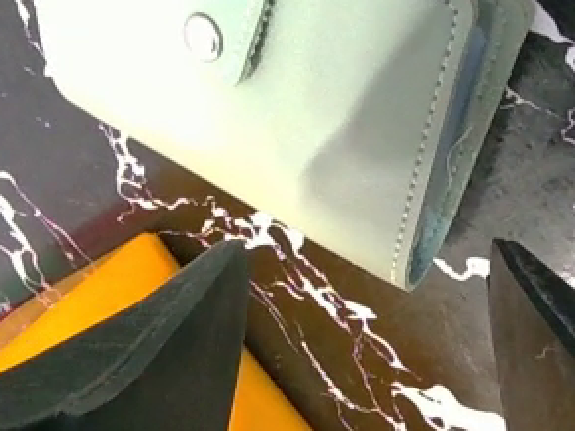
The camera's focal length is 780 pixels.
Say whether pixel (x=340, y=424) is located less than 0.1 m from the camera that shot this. No
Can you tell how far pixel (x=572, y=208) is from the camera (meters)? 0.156
